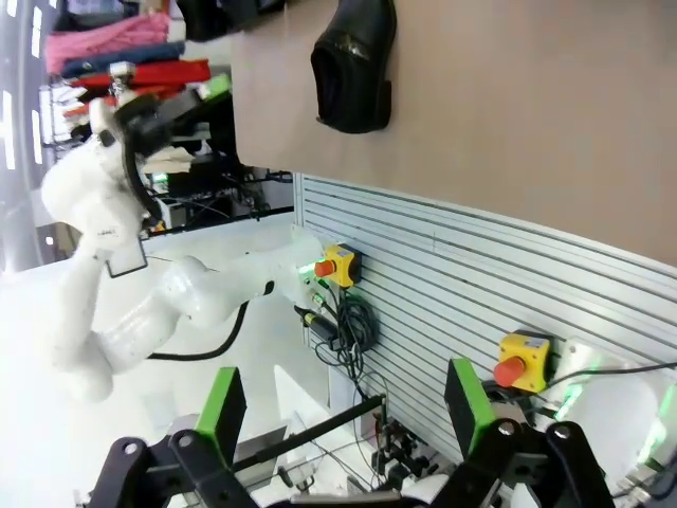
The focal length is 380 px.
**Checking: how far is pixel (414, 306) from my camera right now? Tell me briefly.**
Estimated at 790 millimeters.

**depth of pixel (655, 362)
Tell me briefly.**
Roughly 384 millimeters from the viewpoint.

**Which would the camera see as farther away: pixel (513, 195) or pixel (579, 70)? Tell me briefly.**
pixel (513, 195)

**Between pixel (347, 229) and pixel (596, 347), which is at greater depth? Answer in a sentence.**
I'd go with pixel (347, 229).

